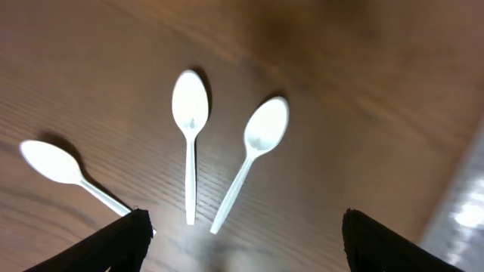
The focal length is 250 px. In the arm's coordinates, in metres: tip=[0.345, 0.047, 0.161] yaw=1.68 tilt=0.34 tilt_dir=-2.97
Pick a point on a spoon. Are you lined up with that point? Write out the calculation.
Spoon: pixel (266, 127)
Spot straight below the gripper: (246, 149)
Offset right in the image ≈ 0.021 m
Offset up in the image ≈ 0.025 m
Image right, in the arm's axes = (cos(yaw), sin(yaw)) = (cos(1.68), sin(1.68)) = (-0.109, 0.994)
Image up, in the arm's axes = (-sin(yaw), cos(yaw)) = (-0.994, -0.109)
Move = offset right × image right + offset up × image up = 0.021 × (-0.109, 0.994) + 0.025 × (-0.994, -0.109) = (-0.027, 0.018) m
Goal = tip + move = (0.345, 0.047) + (-0.027, 0.018) = (0.318, 0.065) m
Length of the move = √((-0.027)² + 0.018²) = 0.032 m
Lined up (within 0.02 m)? 0.032 ≥ 0.02, so no
